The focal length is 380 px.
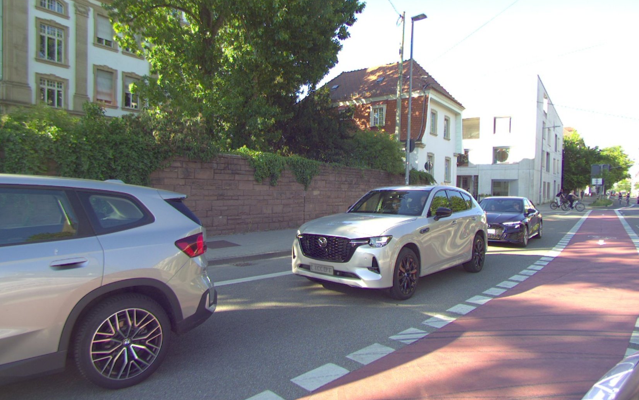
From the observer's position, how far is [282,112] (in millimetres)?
16585

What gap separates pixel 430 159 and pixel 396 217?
21022mm

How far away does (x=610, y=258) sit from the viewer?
30.7 ft

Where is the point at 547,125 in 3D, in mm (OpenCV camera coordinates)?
(27866, -8787, 48609)

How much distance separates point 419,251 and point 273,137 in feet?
36.0

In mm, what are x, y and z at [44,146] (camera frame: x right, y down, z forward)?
(-6108, -1149, 8187)

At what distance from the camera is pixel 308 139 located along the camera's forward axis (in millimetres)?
17897

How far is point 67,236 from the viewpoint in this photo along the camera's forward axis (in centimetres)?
274

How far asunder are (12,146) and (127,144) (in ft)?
7.56

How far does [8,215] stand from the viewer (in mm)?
3098

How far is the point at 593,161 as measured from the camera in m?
67.4

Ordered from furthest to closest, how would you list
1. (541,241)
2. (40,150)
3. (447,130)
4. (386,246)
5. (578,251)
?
(447,130)
(541,241)
(578,251)
(40,150)
(386,246)

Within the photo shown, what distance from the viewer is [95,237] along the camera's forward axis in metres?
2.87

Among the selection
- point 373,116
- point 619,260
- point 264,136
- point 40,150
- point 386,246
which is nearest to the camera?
point 386,246

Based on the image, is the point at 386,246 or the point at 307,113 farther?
the point at 307,113

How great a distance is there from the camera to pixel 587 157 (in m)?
66.7

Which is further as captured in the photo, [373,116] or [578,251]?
[373,116]

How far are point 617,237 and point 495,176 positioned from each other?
33.3 metres

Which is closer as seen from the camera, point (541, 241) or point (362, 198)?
point (362, 198)

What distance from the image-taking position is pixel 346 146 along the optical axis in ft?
58.1

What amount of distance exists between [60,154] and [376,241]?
748cm

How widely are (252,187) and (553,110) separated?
173 feet

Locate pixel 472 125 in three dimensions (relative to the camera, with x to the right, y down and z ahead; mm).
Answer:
(17994, -8474, 46402)
